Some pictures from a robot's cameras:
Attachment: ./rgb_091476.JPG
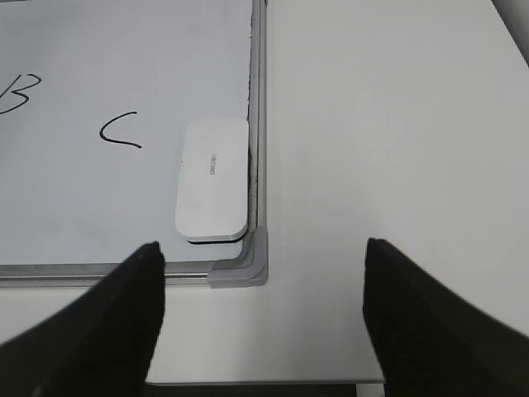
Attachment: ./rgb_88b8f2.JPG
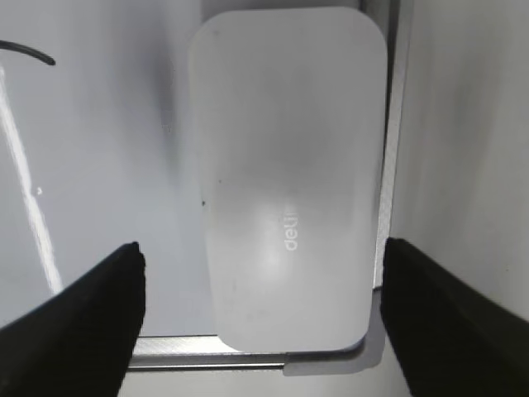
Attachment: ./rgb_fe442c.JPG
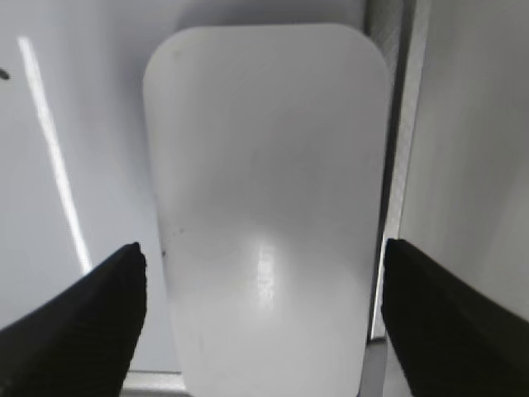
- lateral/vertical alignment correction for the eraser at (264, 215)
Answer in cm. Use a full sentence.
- The gripper is lined up with the eraser at (264, 215) once it moves 0.1 cm right and 2.0 cm up.
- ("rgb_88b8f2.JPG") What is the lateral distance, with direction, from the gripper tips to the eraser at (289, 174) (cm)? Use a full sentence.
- The lateral offset of the eraser at (289, 174) from the gripper fingertips is 1.0 cm right.
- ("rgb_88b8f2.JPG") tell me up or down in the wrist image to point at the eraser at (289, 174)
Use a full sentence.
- As shown by the wrist cam, the gripper reaches the eraser at (289, 174) in aim by moving up.
